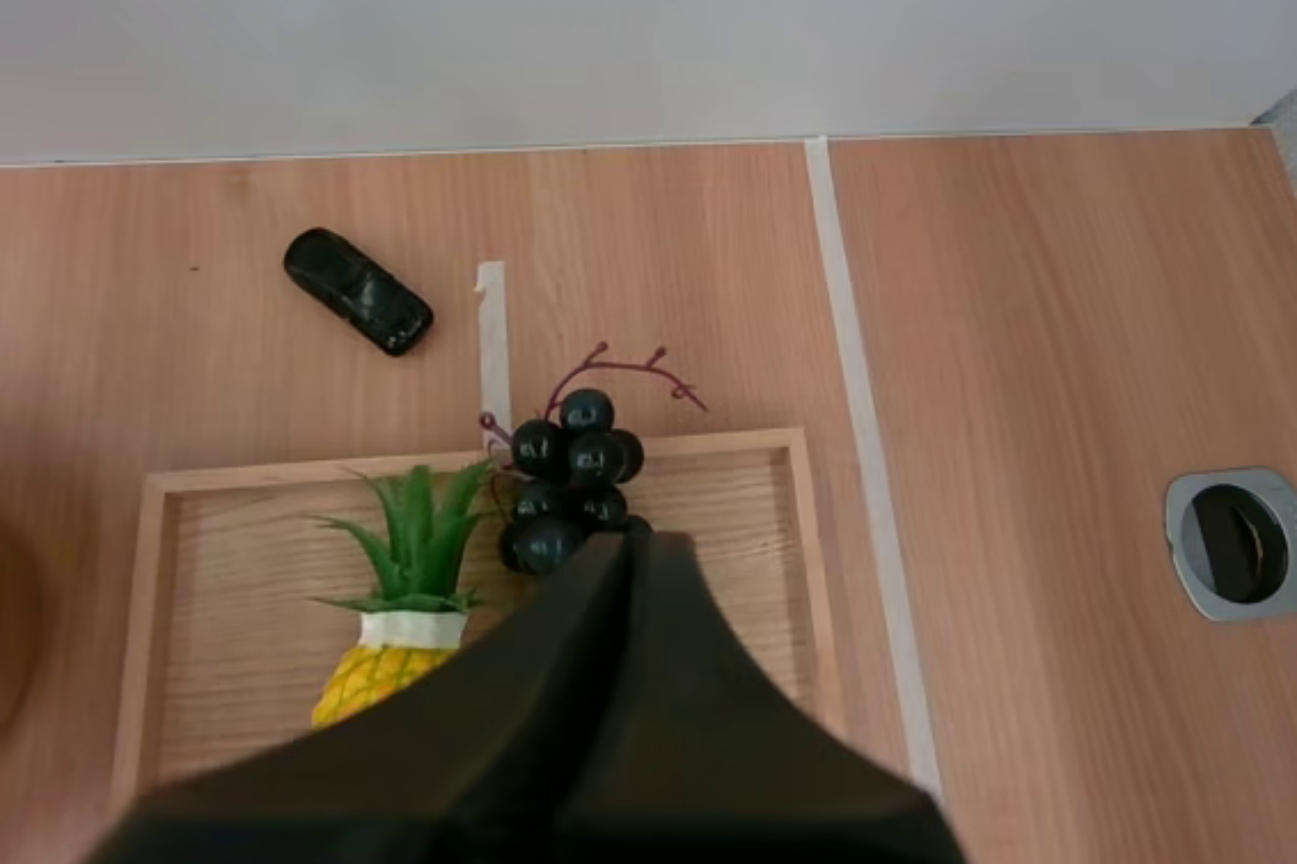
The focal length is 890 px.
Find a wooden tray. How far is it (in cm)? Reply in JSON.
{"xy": [207, 546], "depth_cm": 34.8}
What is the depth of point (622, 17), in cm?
35.5
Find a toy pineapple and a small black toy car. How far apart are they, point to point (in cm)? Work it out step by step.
Toy pineapple: pixel (390, 652), depth: about 30.0 cm
Small black toy car: pixel (360, 294), depth: about 37.8 cm
Difference in the image plane: about 13.2 cm
Depth difference = 37.8 - 30.0 = 7.8 cm
Straight-line distance = sqrt(difference in the image plane^2 + depth difference^2) = sqrt(13.2^2 + 7.8^2) = 15.3 cm
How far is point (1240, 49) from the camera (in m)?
0.429
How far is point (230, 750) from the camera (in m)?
0.327
